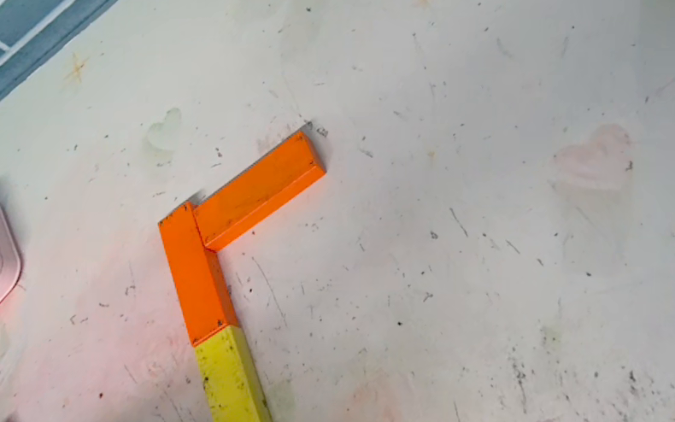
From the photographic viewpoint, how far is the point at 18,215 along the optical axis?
486 millimetres

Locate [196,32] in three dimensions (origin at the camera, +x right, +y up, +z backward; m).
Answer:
(-0.112, 0.130, -0.454)

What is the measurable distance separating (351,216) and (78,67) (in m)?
0.31

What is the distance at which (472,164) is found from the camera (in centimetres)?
32.7

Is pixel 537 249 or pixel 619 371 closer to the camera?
pixel 619 371

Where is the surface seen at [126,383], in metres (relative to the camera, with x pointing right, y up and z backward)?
(-0.145, -0.110, -0.384)

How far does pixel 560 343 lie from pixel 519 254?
4.5cm

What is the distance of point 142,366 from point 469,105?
26.3 cm

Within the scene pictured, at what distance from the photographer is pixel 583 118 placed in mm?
310

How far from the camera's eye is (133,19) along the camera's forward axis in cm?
49.2

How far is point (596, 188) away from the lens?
29.6cm

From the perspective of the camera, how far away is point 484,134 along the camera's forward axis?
329 millimetres

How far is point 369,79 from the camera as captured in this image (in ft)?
1.22

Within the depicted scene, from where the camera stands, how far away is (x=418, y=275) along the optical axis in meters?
0.32

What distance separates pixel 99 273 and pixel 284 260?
0.16 metres

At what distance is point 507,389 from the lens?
0.933ft

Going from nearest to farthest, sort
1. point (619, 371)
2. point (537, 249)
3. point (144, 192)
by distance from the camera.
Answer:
point (619, 371) → point (537, 249) → point (144, 192)

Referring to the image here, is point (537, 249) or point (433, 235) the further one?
point (433, 235)

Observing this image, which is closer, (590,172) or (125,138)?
(590,172)

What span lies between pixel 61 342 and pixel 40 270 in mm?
67

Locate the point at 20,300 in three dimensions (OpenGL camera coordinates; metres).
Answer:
(-0.258, -0.068, -0.454)

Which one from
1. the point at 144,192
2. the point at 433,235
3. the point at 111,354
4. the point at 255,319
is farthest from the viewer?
the point at 144,192

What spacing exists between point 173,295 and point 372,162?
16.0 centimetres
